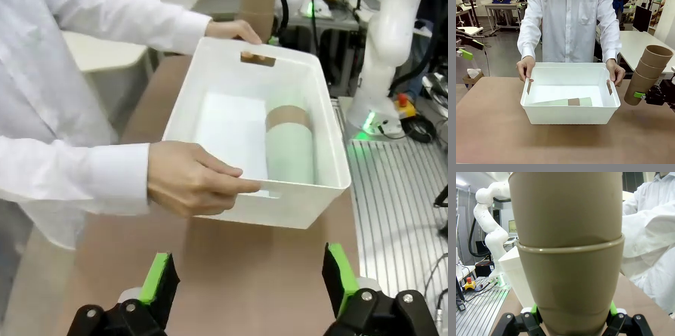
From the camera, how far is pixel column 228, row 291? Tell me briefly.

Along the camera's viewing axis, pixel column 228, row 291 is 46.7 centimetres out.

Measure how much further back pixel column 304, row 37 is relative to pixel column 165, row 168. Tell me briefly.

The extra depth of pixel column 304, row 37 over pixel column 165, row 168 is 196.4 centimetres.

What is the depth value of pixel column 446, row 80? Tell me briefly.

The distance from the camera to pixel column 446, row 80 is 91.8 centimetres.

